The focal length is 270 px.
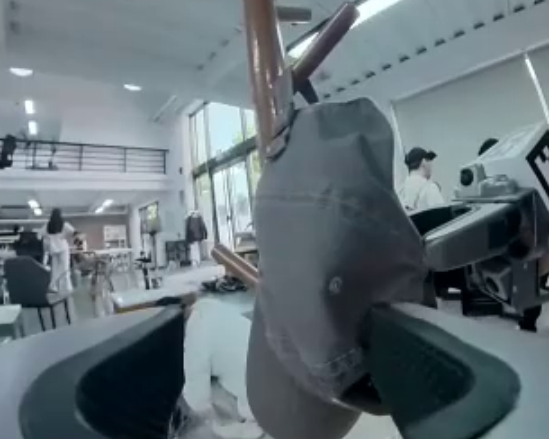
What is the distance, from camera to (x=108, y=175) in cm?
496.5

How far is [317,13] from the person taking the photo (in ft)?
6.208

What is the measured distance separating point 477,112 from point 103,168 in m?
6.289

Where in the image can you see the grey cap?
[319,238]

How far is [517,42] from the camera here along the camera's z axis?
1920 mm

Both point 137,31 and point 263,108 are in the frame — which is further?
point 137,31

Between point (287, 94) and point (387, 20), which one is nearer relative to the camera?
point (287, 94)

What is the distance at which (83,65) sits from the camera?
6.131 ft

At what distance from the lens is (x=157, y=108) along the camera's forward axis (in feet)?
15.987

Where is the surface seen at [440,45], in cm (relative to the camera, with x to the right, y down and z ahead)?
(195.2, -195.4, 245.2)

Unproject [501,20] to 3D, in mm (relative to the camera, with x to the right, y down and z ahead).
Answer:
(2506, -2052, 1929)

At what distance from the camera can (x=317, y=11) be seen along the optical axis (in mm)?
1869

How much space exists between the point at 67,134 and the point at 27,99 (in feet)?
3.320

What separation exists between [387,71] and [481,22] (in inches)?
49.05

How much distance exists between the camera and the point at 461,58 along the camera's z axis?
2359 millimetres

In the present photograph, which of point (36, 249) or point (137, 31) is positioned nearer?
point (137, 31)

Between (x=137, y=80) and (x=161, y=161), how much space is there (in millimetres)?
3252

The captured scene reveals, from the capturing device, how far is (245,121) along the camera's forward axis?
4.511 meters
